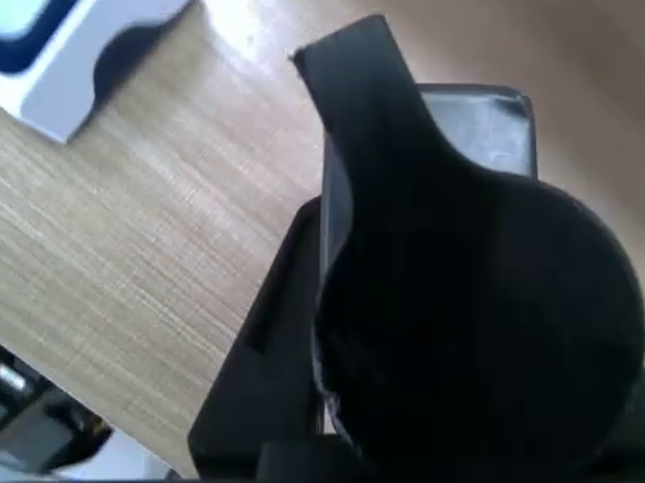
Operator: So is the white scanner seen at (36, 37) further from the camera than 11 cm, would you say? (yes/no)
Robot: yes
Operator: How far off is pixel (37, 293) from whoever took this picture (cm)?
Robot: 25.2
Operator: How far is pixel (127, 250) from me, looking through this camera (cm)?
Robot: 25.2
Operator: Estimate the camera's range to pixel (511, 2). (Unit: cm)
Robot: 25.3
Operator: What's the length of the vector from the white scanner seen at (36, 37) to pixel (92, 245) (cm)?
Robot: 10.0
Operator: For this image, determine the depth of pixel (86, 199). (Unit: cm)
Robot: 25.0
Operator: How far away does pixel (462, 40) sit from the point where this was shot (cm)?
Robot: 25.3
